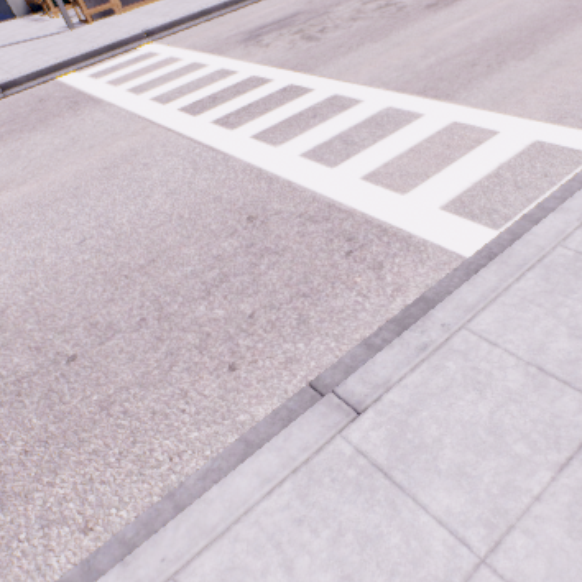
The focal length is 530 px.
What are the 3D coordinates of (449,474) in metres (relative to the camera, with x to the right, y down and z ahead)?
(0.99, 1.14, 3.09)

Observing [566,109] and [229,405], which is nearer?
[229,405]

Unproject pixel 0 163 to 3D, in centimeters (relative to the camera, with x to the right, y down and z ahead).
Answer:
(-534, -238, 1114)

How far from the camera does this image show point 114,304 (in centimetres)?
618

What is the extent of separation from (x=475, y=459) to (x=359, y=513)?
794mm

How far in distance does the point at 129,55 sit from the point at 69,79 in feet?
5.97

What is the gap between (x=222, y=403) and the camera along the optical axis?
14.8ft

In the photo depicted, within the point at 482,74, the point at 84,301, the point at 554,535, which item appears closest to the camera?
the point at 554,535

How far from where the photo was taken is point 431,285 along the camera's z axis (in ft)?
16.0

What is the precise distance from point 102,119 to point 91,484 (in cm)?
931

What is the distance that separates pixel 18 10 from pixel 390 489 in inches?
1142

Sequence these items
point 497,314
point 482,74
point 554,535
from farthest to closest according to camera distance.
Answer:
1. point 482,74
2. point 497,314
3. point 554,535

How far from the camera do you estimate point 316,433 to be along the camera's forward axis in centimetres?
363

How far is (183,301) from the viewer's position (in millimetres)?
5850

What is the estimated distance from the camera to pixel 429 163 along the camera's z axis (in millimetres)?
6703

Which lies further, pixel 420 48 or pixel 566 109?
pixel 420 48

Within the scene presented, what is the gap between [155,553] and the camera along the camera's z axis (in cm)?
332

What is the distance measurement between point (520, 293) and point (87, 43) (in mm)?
17119

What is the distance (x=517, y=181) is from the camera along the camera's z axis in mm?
5821

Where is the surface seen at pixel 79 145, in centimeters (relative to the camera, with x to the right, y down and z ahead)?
(-384, -271, 1082)

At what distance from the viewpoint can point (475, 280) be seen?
4.32 m

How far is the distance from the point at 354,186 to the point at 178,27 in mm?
13148

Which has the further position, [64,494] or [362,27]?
[362,27]
